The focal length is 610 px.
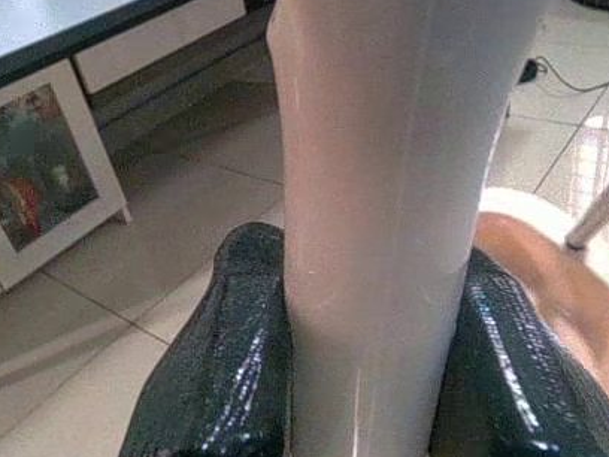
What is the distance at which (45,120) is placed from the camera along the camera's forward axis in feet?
4.113

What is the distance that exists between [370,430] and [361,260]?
0.027 metres

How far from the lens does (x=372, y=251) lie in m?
0.062

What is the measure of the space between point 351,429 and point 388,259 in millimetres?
27

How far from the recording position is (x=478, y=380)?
0.209 feet

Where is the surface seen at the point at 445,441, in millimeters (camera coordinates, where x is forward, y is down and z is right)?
(75, 26, 17)

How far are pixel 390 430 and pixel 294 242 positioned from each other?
2.9 centimetres

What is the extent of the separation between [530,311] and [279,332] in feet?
0.113

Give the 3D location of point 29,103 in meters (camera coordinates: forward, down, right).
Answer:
(1.218, -0.251, -0.555)

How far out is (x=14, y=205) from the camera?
1.246 meters

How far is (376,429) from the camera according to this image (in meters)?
0.078

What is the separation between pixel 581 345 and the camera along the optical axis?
0.537 metres

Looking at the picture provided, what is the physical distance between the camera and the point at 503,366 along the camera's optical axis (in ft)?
0.203

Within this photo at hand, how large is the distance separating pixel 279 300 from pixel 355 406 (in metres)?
0.017

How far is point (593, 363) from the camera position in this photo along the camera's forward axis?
524mm

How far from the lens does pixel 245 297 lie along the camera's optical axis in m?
0.071

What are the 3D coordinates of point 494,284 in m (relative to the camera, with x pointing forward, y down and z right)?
(0.077, 0.007, 0.024)
